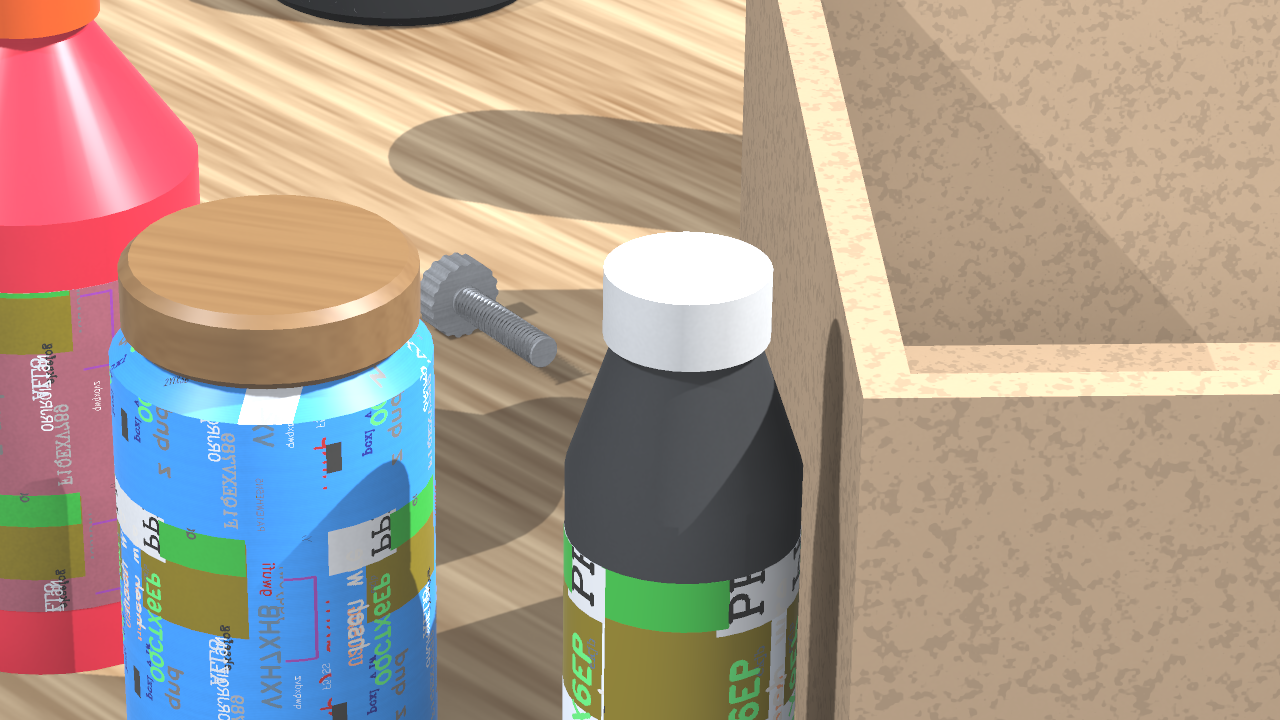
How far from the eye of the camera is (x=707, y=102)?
3.623 ft

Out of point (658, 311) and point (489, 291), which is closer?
point (658, 311)

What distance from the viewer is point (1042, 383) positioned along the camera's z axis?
2.280 feet

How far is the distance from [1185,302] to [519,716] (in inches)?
8.98

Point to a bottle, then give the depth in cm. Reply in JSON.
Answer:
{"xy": [683, 496], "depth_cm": 71.2}

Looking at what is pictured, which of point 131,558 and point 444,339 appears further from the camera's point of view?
point 444,339

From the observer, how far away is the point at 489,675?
83.6cm

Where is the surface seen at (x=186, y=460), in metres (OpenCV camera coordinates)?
(-0.083, 0.018, 0.740)

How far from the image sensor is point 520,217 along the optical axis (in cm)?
103.6

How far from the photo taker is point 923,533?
2.302 ft

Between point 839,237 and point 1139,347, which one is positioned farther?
point 1139,347

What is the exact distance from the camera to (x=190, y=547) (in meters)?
0.75

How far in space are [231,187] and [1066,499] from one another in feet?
1.31

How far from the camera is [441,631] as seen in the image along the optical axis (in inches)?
33.53

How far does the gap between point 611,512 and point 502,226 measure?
321 millimetres

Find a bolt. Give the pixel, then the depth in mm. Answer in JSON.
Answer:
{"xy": [474, 306], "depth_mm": 963}

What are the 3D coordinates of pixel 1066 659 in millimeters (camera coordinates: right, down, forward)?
(75, 53, 715)

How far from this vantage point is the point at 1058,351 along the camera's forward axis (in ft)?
3.17

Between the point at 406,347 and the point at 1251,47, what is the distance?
0.885 ft
